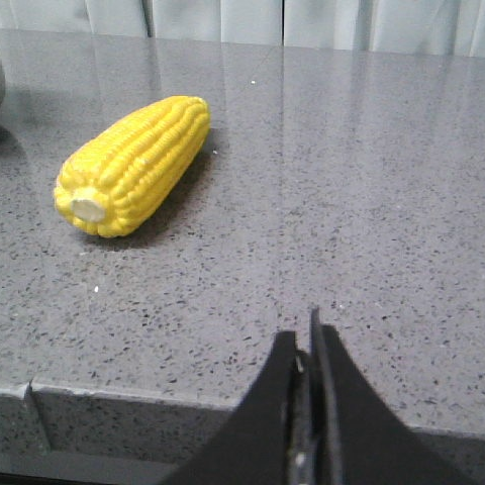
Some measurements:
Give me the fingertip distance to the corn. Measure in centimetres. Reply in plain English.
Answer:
The corn is 17.5 centimetres away.
